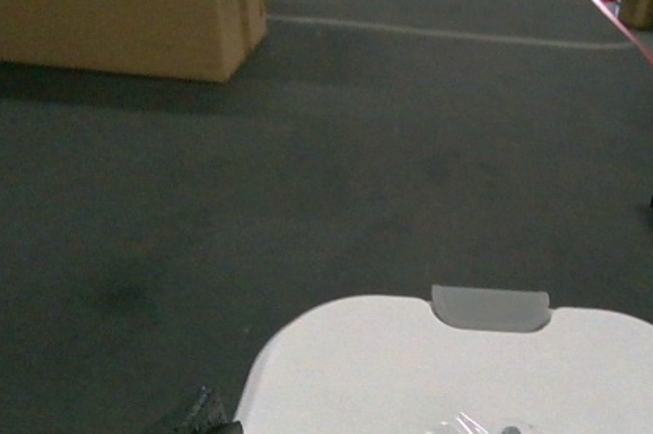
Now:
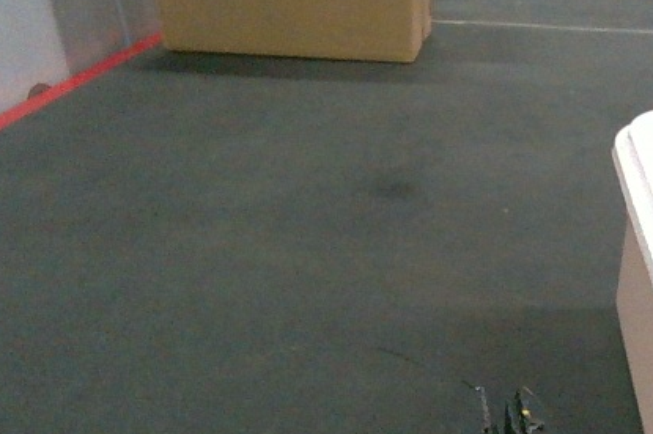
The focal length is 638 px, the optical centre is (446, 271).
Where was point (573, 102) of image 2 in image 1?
[393, 148]
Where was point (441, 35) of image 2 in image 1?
[278, 39]
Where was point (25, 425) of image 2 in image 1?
out of view
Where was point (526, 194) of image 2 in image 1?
[284, 299]
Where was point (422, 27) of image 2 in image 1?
[245, 35]
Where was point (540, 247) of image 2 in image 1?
hidden
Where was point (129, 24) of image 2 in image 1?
out of view
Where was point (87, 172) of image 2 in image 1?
out of view
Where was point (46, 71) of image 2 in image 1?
out of view
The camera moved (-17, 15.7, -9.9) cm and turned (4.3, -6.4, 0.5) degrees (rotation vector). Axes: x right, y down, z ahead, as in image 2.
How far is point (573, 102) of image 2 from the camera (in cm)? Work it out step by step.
In image 1: (393, 148)
Lens distortion: small
Without the rotation = (393, 148) rotated by (-4.3, 6.4, -0.5) degrees = (464, 198)
Disparity in x = 464 - 573 = -109 px
Pixels from centre = 464 - 446 = 18 px
Depth = (focal length * move right - pixels from centre * move ahead) / disparity = (638 * (-17) - 18 * (-9.9)) / (-109) = (-10846 - (-178.2)) / (-109) = -10667.8 / (-109) = 97.9 cm
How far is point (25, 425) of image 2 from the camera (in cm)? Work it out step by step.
In image 1: out of view, so can't triangulate
Depth by eye ≈ 40.0 cm
